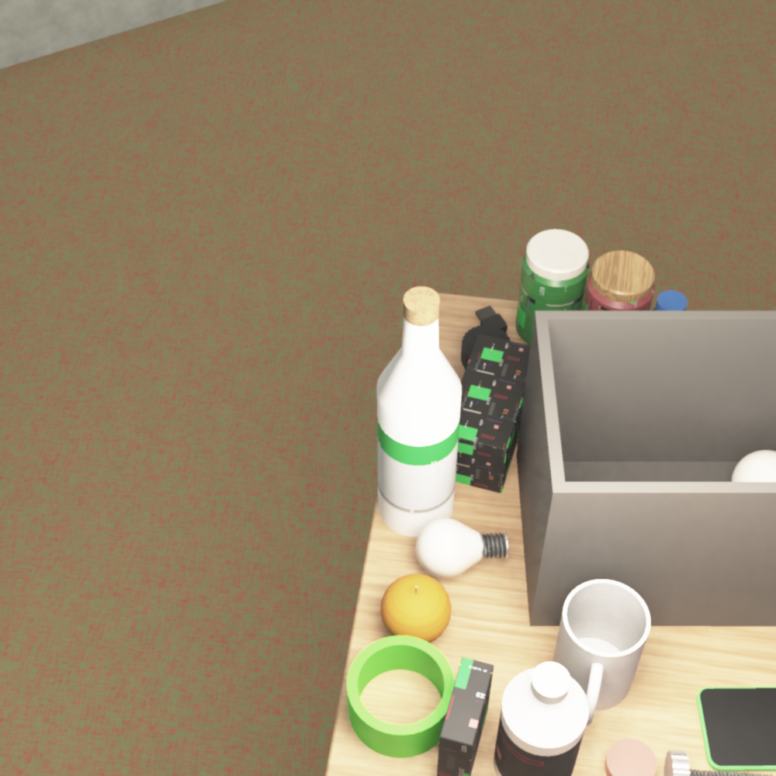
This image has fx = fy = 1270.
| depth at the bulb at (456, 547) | 4ft |
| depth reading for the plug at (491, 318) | 5ft |
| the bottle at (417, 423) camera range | 4ft |
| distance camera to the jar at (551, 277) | 4ft |
